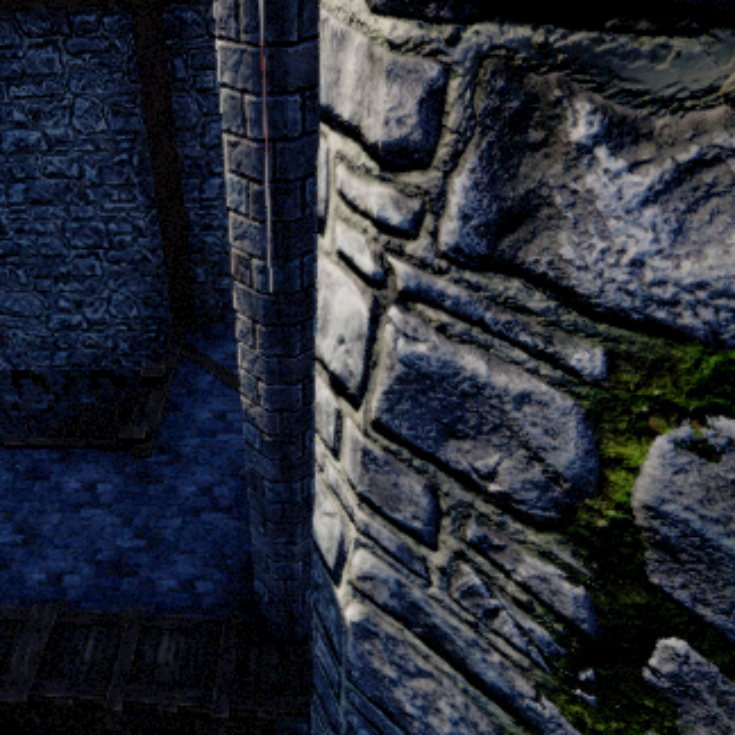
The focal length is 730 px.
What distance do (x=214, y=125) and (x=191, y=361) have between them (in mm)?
3370

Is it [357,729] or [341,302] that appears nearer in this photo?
[341,302]

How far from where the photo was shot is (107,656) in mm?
6637

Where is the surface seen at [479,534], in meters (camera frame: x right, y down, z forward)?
(0.40, 0.63, 2.78)

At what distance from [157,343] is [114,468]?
148 inches

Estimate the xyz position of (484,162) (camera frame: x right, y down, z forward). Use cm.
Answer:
(29, -55, 217)

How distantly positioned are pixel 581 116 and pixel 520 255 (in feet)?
1.28

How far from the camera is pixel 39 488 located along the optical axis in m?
8.53

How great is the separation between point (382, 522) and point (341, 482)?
1.07 ft

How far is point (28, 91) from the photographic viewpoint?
390 inches

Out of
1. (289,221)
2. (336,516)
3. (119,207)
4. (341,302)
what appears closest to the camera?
(341,302)

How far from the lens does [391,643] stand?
3.54 metres

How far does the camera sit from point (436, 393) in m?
2.65

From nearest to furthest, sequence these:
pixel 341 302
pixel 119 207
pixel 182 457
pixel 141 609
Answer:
pixel 341 302 < pixel 141 609 < pixel 182 457 < pixel 119 207

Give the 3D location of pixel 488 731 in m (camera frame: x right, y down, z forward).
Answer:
(0.53, 1.64, 3.25)

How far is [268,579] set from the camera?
6549mm

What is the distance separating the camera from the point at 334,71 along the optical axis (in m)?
2.61

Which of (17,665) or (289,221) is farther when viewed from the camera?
(17,665)

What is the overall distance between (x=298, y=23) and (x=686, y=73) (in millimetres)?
2739

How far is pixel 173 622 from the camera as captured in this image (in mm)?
7011

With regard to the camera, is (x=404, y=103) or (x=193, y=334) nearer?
(x=404, y=103)

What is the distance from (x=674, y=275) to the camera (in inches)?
76.6

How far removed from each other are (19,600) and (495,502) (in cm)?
644
